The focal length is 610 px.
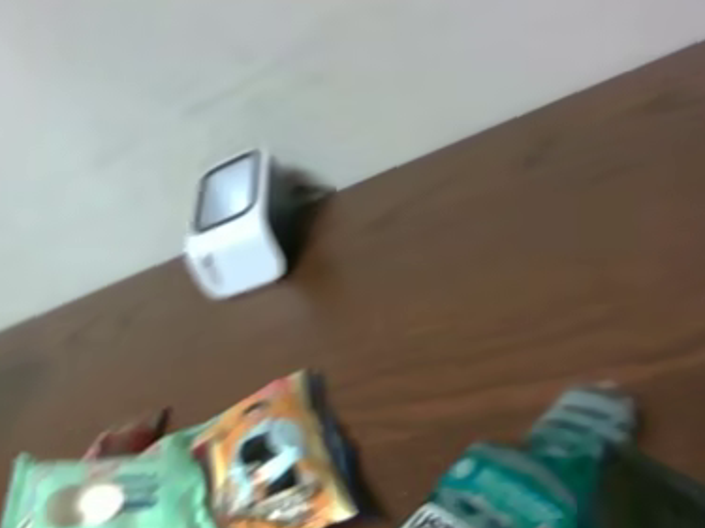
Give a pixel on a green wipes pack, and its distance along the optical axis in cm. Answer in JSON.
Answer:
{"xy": [111, 512], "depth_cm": 28.3}

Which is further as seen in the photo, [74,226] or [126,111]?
[74,226]

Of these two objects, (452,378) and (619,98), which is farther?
(619,98)

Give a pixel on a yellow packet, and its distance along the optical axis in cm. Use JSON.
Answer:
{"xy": [275, 450], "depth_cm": 30.8}

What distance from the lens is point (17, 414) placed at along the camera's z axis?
0.57m

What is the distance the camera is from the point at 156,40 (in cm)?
57.1

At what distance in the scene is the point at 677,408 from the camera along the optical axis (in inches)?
10.94

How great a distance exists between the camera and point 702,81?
0.48 m

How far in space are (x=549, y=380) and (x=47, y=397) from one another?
48.0 centimetres

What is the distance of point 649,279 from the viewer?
0.35m

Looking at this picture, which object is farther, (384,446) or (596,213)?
(596,213)

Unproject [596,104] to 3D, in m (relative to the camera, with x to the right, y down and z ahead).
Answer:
(0.197, -0.130, 0.532)

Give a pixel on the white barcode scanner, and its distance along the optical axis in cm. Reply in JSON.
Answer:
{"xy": [235, 228], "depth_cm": 52.2}

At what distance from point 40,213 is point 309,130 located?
0.35 m

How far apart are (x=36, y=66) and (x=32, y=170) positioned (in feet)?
0.41

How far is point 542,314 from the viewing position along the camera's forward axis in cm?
36.2

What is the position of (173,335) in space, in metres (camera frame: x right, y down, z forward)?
(-0.167, 0.066, 0.551)

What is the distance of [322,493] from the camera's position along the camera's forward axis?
288 mm

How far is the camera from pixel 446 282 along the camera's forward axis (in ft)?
1.40

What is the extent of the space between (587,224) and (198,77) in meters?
0.38
